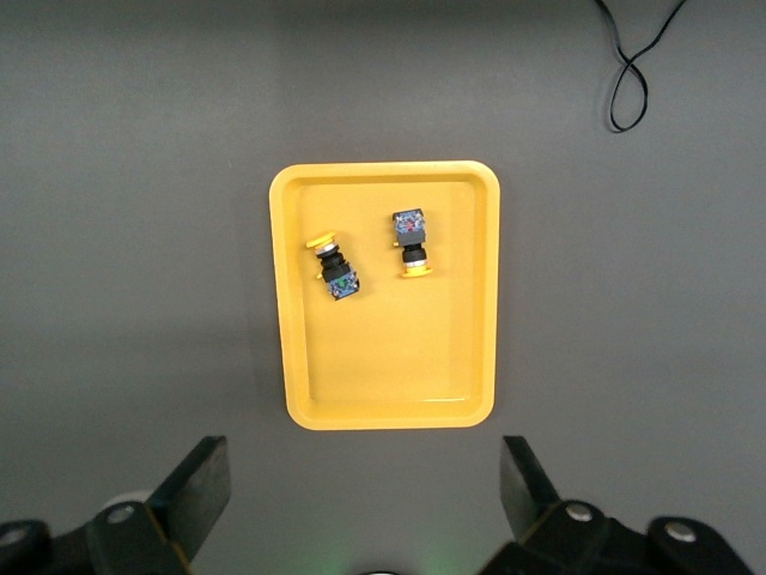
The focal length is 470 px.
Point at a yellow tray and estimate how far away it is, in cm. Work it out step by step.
Pixel: (397, 353)
Edges: (384, 164), (390, 428)
Span in pixels = √((390 − 384)² + (428 − 164)²) = 264 px
Actual span ≈ 33.4 cm
Depth = focal length × actual span / span in pixels = 470 × 33.4 / 264 = 59.5 cm
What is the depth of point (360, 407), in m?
0.618
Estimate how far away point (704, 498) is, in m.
0.651
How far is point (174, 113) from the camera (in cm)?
54.2
